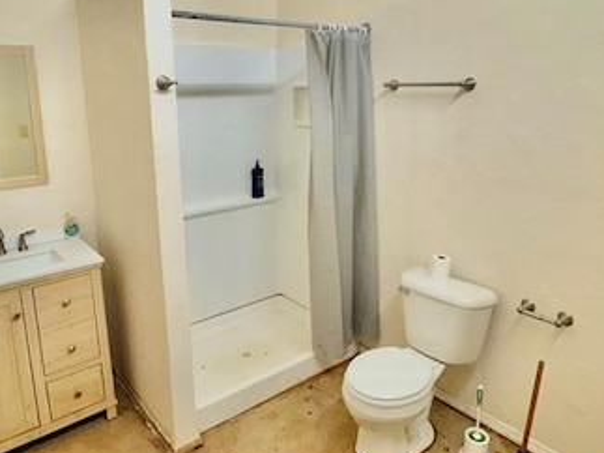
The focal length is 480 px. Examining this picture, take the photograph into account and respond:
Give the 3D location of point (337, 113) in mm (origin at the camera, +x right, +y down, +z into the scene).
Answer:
(167, -543, 2211)

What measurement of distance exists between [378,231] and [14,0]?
1.97 metres

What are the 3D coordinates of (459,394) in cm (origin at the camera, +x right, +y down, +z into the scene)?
(73, 76, 232)

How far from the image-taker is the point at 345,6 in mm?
2330

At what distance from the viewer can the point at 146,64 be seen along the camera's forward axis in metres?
1.64

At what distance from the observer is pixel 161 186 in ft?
5.82

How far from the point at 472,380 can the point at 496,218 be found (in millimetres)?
775

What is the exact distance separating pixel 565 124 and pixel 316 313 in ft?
4.58

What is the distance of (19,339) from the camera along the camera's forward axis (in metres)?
1.95

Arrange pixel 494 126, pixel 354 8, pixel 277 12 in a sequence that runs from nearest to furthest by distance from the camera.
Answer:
pixel 494 126 < pixel 354 8 < pixel 277 12

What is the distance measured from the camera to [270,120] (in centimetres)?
291

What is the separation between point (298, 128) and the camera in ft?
9.18

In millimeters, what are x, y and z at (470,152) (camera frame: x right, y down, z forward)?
(701, -320, 1988)

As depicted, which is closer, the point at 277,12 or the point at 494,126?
the point at 494,126

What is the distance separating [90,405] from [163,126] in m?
1.33

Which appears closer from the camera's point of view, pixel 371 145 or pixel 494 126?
pixel 494 126

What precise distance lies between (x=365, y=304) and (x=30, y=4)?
83.2 inches

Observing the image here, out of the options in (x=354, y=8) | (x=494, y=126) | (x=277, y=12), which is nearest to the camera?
(x=494, y=126)

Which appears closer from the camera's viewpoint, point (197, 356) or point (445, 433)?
point (445, 433)

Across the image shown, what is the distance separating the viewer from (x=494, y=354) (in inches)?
84.0

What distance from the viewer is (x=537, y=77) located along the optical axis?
1726 mm

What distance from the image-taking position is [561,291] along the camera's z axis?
6.05ft

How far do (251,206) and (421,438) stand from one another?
4.96 feet
